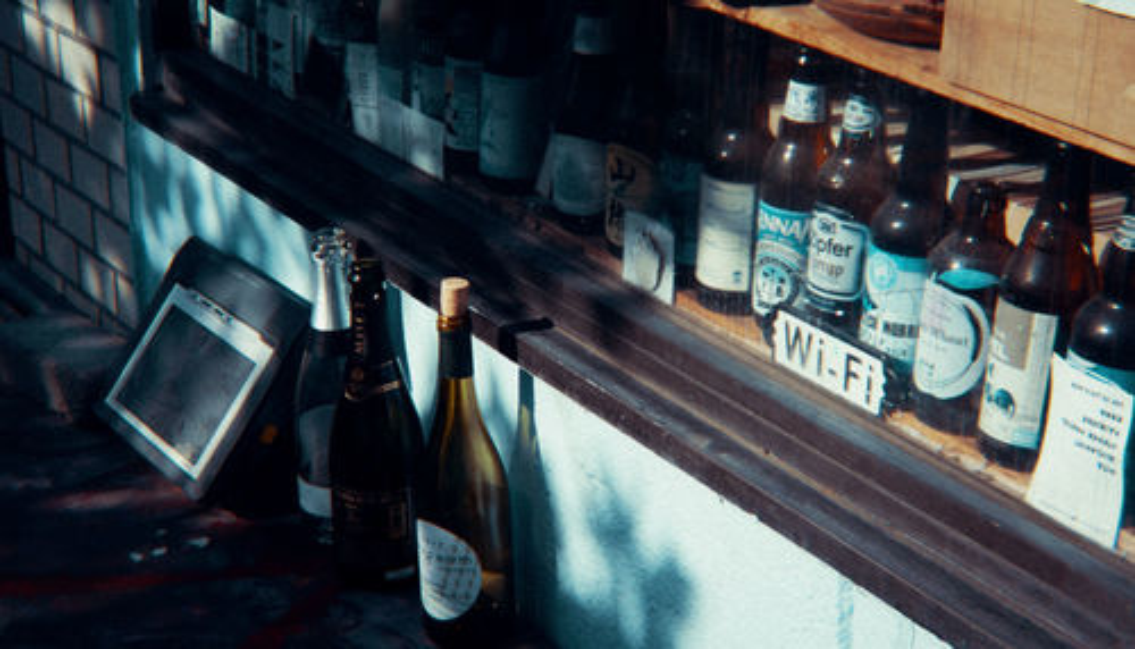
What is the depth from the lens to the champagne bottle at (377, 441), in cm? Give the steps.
Edge pixels: (379, 260), (364, 582)
True size parallel to the image plane ≈ 39.3 cm
Apparent size = sqrt((379 - 364)^2 + (582 - 260)^2) = 322 px
Focal length ≈ 1430 px
Distance from the camera = focal length * true size / apparent size = 1430 * 39.3 / 322 = 174.5 cm
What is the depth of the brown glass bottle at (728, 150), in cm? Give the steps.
Edge pixels: (747, 26), (717, 312)
True size parallel to the image plane ≈ 31.2 cm
Apparent size = sqrt((747 - 717)^2 + (312 - 26)^2) = 288 px
Distance from the camera = focal length * true size / apparent size = 1430 * 31.2 / 288 = 154.9 cm
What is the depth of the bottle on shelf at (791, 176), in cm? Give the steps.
Edge pixels: (818, 54), (760, 330)
True size parallel to the image plane ≈ 29.5 cm
Apparent size = sqrt((818 - 760)^2 + (330 - 54)^2) = 282 px
Distance from the camera = focal length * true size / apparent size = 1430 * 29.5 / 282 = 149.6 cm
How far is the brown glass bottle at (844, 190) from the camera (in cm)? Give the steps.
Edge pixels: (871, 77), (816, 322)
True size parallel to the image plane ≈ 25.0 cm
Apparent size = sqrt((871 - 816)^2 + (322 - 77)^2) = 251 px
Distance from the camera = focal length * true size / apparent size = 1430 * 25.0 / 251 = 142.4 cm
